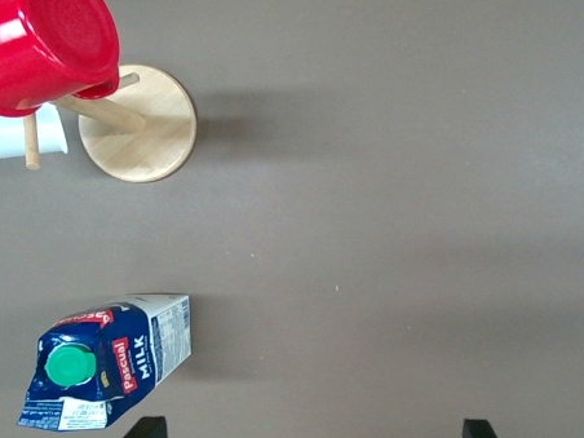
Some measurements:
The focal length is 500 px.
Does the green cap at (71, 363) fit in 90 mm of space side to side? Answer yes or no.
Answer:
yes
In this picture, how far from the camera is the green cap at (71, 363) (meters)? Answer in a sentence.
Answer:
The green cap at (71, 363) appears at a camera distance of 0.380 m.
